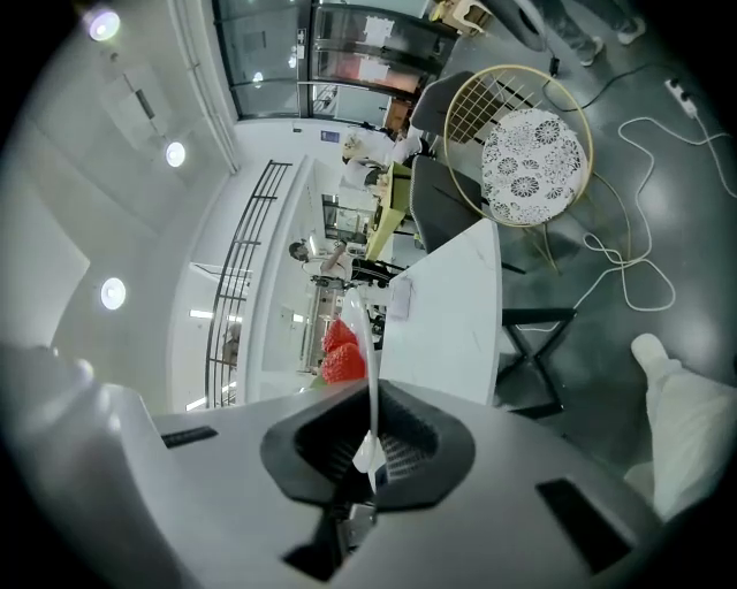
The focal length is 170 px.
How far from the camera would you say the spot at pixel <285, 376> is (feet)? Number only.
9.5
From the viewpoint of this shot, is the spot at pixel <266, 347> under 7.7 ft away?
no
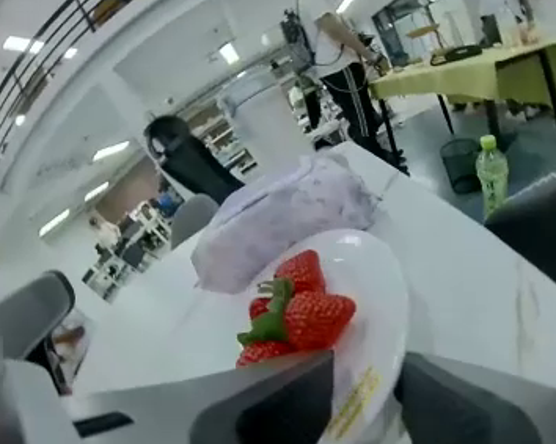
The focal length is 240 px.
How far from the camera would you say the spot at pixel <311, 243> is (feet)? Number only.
0.6
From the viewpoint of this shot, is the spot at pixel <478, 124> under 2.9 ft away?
no
